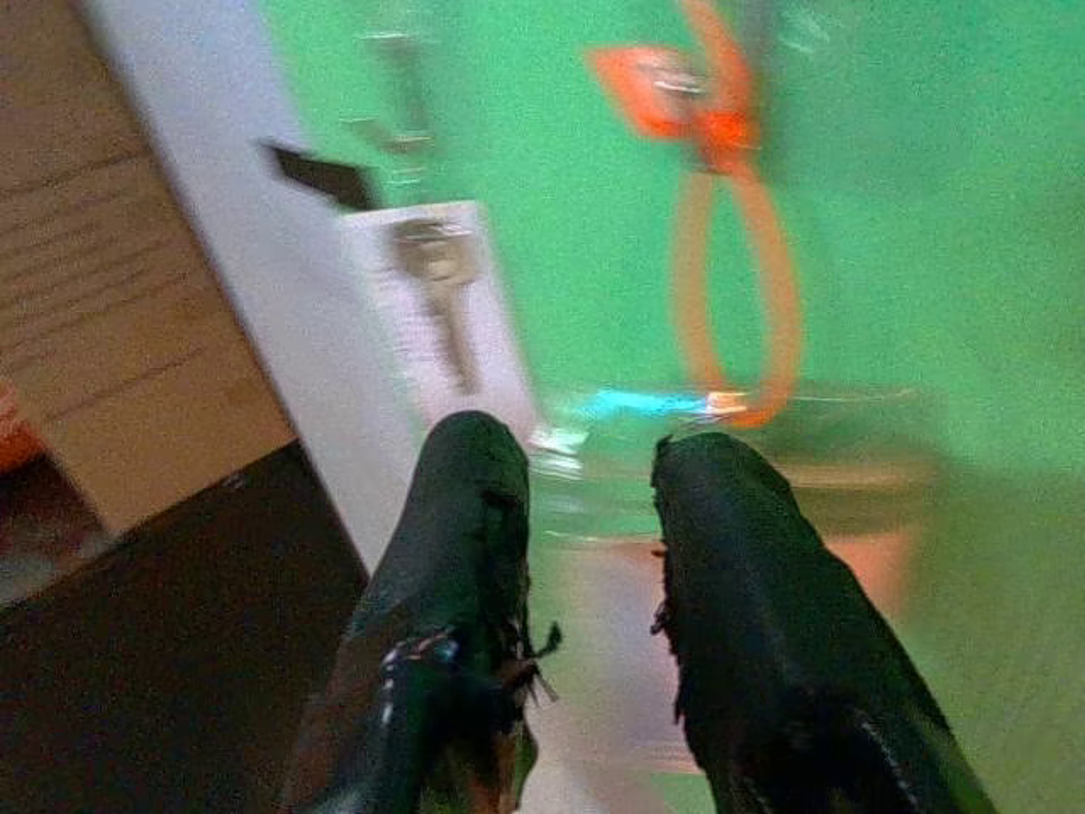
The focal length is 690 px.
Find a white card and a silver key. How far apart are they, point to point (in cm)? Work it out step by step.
White card: pixel (492, 360), depth ≈ 21.7 cm
Silver key: pixel (431, 246), depth ≈ 20.8 cm
Offset in the image plane ≈ 3.8 cm
Depth offset = 21.7 - 20.8 = 0.9 cm
Distance = sqrt(offset in the image plane^2 + depth offset^2) = sqrt(3.8^2 + 0.9^2) = 3.9 cm
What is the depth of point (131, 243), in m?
0.530
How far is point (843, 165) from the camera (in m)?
0.109
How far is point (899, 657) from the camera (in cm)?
6.5
